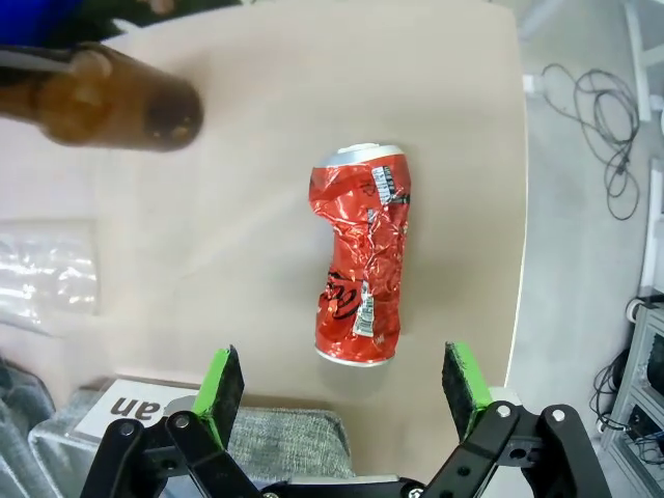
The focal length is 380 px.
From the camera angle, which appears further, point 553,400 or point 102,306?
point 553,400

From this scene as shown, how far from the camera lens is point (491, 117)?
221 millimetres

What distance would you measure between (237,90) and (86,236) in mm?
176

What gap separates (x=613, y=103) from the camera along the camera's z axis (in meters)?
0.948

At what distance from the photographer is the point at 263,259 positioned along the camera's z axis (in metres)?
0.257

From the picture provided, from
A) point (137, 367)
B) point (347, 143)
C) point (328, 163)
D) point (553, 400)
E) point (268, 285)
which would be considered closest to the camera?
point (328, 163)

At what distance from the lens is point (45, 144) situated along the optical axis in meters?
0.260

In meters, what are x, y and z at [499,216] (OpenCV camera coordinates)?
(0.111, -0.027, 0.233)

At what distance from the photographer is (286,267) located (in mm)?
256

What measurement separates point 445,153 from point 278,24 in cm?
14.4

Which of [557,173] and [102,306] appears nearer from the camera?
[102,306]

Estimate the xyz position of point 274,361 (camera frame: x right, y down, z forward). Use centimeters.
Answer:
(-4.3, 7.9, 27.2)

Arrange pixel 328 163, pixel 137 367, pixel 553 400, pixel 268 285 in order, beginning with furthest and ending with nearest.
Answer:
pixel 553 400 > pixel 137 367 > pixel 268 285 > pixel 328 163

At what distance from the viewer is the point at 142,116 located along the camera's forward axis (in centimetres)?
17.5

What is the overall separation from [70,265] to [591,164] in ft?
4.402

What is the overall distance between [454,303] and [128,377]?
284mm

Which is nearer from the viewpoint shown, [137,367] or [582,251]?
[137,367]

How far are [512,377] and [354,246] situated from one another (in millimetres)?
1223

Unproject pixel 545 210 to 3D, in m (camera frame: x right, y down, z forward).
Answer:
(0.673, -0.146, 1.053)

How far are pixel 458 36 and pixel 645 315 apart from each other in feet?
4.044

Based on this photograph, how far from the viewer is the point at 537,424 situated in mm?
87

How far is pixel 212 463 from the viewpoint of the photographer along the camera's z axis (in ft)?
0.251

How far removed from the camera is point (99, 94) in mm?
138
